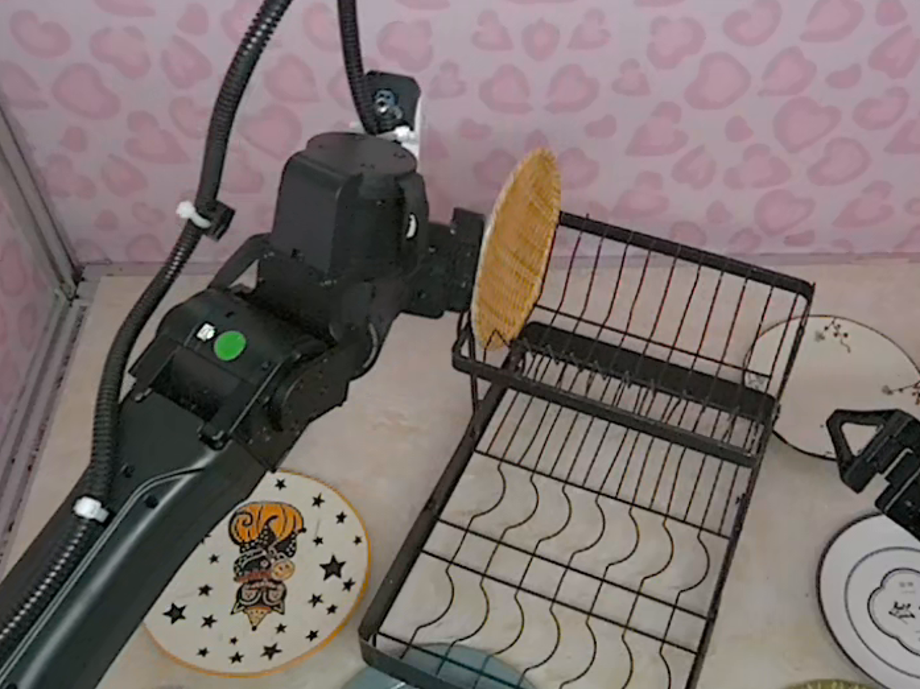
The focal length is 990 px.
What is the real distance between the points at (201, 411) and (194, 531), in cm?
5.9
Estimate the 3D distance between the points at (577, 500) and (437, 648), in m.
0.204
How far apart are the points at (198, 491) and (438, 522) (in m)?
0.540
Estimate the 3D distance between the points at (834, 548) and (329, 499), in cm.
50.0
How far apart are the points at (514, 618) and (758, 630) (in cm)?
23.1
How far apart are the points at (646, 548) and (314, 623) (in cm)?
32.5
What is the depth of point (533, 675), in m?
0.891
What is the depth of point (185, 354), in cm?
46.6
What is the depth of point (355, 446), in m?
1.066
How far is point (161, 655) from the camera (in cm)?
89.8
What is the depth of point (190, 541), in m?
0.466
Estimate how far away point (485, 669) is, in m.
0.882
